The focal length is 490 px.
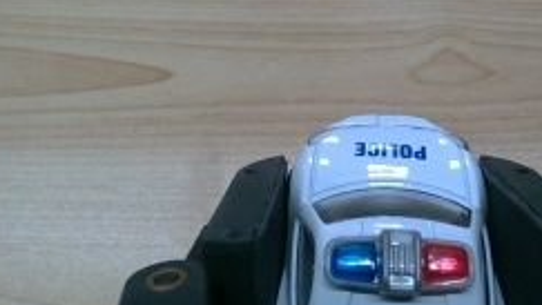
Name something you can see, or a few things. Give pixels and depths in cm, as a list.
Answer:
- toy police car (393,270): 6.7 cm

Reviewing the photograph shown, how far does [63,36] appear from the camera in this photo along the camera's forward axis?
14.4 centimetres

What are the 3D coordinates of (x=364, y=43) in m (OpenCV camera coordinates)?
(0.025, -0.029, 0.129)

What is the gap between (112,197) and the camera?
122 mm

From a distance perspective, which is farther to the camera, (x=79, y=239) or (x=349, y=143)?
(x=79, y=239)

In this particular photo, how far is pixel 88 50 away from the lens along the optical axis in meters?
0.141

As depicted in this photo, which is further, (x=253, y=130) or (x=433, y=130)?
(x=253, y=130)

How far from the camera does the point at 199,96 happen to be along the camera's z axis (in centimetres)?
13.0

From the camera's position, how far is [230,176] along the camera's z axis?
12.0 centimetres

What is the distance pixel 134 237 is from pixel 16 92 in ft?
0.179

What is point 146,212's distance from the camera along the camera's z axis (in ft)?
0.391

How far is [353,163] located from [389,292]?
0.077 ft

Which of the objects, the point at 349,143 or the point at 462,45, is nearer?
the point at 349,143

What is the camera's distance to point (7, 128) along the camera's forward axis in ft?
0.442

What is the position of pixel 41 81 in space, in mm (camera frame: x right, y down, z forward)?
(-60, -19, 139)

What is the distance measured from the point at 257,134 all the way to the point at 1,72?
0.073 metres

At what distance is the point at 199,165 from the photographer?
0.400ft
